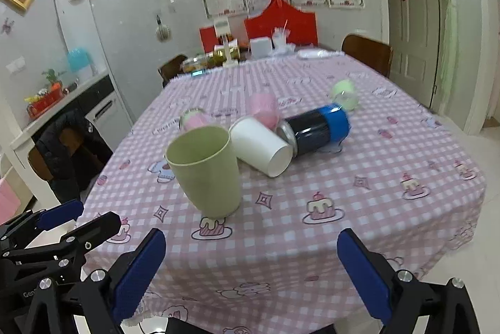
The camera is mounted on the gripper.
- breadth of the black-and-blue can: 2.4 inches
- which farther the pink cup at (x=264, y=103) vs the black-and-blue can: the pink cup
